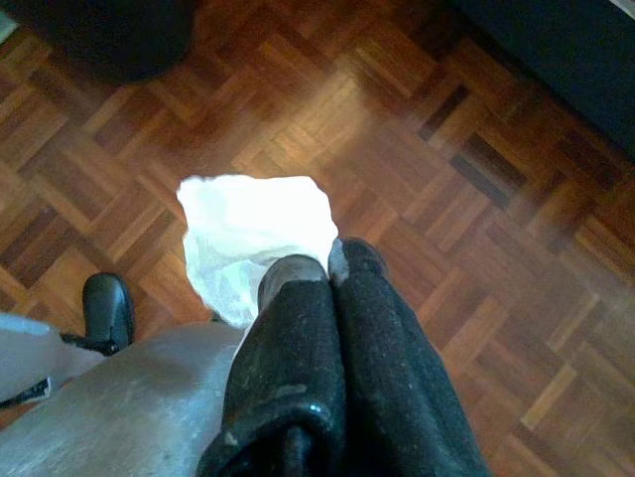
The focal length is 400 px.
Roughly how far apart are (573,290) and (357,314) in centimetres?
75.8

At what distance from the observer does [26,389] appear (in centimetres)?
38.0

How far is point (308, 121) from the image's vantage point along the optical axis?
67.5cm

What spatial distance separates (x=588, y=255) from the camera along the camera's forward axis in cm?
68.0

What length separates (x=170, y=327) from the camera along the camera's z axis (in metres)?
0.660

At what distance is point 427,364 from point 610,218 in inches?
31.43

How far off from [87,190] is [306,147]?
370 millimetres

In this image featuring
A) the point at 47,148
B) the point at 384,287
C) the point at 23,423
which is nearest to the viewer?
the point at 384,287

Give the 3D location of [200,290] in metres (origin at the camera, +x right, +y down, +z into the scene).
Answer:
(-0.032, 0.015, 0.110)

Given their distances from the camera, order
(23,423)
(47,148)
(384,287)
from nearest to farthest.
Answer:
(384,287)
(23,423)
(47,148)

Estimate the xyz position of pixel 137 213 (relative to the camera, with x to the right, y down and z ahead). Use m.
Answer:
(-0.297, -0.037, 0.661)

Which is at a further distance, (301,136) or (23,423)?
(301,136)

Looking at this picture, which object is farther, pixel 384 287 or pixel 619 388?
pixel 619 388

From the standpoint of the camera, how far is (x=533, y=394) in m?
0.674

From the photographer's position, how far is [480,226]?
0.682m

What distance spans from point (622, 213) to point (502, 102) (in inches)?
11.07

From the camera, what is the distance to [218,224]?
0.331 feet

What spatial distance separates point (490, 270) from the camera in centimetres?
68.0

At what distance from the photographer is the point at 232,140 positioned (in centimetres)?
67.0

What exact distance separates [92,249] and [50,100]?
259 millimetres

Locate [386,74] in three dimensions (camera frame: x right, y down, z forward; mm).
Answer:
(121, -278, 683)

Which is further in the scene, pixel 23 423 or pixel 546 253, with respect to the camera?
pixel 546 253

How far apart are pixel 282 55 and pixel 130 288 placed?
46.7 centimetres
